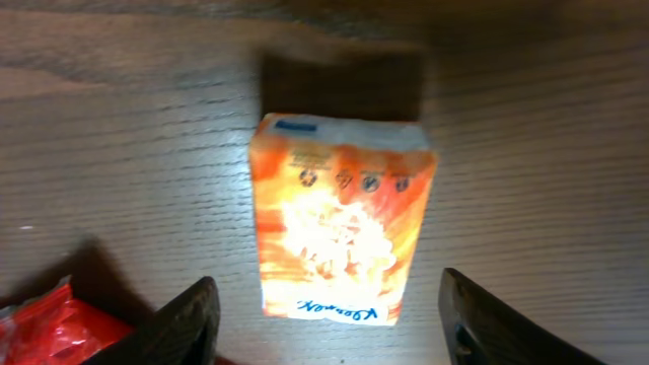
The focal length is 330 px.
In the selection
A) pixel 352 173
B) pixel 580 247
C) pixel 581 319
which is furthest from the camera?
pixel 581 319

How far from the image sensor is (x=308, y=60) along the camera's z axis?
10.0 cm

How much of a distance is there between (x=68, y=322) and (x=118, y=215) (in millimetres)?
46

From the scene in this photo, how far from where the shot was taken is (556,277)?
148 millimetres

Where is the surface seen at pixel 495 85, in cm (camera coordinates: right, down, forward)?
(5.5, -3.0, 10.4)

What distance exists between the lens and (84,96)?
105 mm

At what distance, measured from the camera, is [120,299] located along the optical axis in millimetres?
155

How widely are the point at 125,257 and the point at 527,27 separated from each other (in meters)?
0.171

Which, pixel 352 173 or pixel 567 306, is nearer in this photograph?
pixel 352 173

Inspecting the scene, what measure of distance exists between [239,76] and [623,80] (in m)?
0.121

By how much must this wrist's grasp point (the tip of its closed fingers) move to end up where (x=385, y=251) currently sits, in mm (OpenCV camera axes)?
(19, -14, 2)

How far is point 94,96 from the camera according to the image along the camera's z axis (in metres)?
0.105

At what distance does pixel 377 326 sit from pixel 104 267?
13.2cm

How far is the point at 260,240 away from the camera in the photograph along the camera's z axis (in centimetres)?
9.7

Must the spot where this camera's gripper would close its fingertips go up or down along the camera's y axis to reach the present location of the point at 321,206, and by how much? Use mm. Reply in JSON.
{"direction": "up", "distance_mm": 28}

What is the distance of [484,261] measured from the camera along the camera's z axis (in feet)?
0.467

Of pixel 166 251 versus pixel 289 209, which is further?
pixel 166 251

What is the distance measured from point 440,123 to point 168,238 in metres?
0.115

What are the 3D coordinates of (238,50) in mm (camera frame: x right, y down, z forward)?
(-25, -39, 98)

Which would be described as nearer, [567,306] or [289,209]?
[289,209]

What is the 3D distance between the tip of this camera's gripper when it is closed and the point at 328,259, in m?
0.012

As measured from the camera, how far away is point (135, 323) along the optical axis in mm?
165

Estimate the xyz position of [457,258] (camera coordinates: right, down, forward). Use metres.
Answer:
(0.059, 0.033, 0.141)

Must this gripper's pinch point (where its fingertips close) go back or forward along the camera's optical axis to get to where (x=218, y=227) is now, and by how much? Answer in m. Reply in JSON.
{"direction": "forward", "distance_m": 0.038}

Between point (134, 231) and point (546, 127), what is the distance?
159mm

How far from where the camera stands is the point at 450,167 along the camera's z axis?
0.118 meters

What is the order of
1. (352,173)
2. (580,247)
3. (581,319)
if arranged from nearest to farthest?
1. (352,173)
2. (580,247)
3. (581,319)
